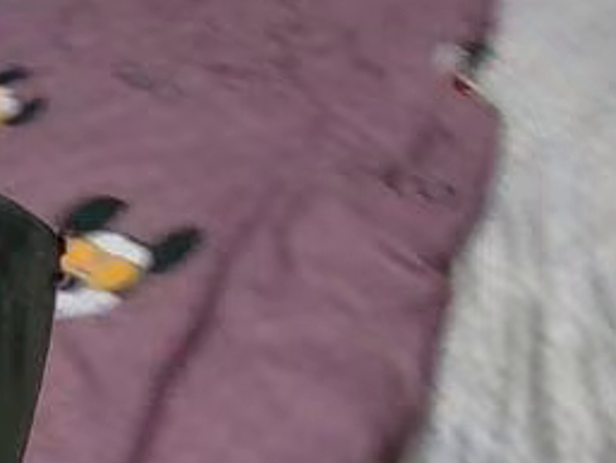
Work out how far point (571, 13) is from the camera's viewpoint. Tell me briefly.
Estimated at 86.6 cm.
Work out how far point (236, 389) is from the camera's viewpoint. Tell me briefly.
Estimated at 56.2 cm.
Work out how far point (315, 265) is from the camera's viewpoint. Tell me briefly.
Estimated at 63.4 cm.
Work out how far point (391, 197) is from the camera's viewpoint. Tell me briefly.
Estimated at 67.7 cm.
